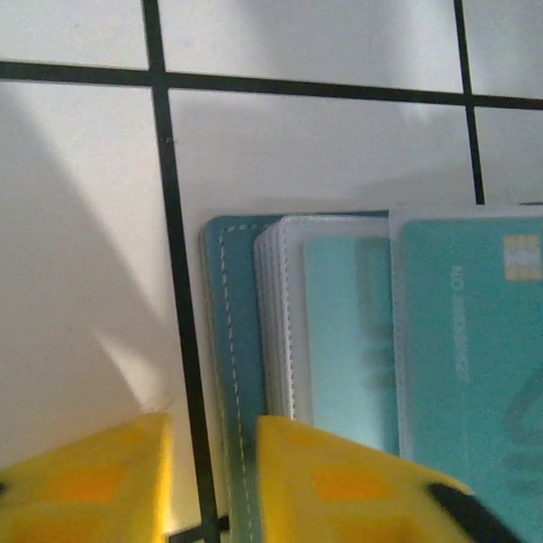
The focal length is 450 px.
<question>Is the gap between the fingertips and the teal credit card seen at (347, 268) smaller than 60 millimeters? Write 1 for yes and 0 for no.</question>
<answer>1</answer>
